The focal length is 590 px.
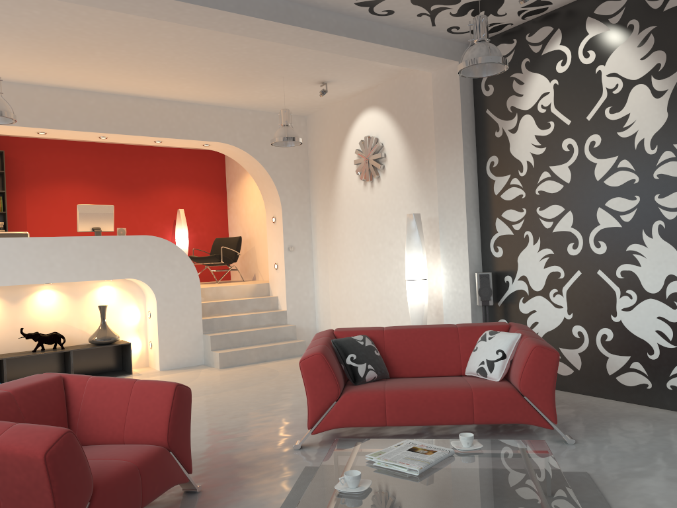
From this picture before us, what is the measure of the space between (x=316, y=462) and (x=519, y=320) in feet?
9.32

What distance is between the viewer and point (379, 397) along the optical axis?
13.3 ft

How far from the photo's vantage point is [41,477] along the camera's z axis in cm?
231

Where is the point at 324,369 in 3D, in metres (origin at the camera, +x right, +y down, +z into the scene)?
(-0.10, 0.80, 4.08)

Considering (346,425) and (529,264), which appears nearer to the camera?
(346,425)

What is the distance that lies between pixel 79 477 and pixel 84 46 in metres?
4.60

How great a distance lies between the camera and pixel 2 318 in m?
6.91

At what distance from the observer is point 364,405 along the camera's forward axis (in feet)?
13.3

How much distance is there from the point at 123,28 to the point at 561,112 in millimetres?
4046

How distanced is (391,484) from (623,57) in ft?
13.3

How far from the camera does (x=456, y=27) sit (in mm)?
5666

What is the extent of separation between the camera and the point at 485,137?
606 cm

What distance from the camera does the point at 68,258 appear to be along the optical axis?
273 inches

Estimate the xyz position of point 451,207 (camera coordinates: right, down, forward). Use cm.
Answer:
(120, -49, 622)

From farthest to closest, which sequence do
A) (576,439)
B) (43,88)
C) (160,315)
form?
(160,315)
(43,88)
(576,439)

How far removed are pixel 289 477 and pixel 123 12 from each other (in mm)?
3623

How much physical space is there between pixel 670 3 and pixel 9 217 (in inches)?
360

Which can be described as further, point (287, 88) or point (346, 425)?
point (287, 88)

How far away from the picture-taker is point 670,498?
3.05 meters

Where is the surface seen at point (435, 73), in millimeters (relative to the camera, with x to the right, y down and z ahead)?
(1049, -1951, 6348)

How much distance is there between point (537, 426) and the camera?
13.0 ft

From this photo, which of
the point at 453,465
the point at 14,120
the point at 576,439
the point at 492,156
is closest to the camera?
the point at 453,465

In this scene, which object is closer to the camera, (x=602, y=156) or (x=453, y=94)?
(x=602, y=156)
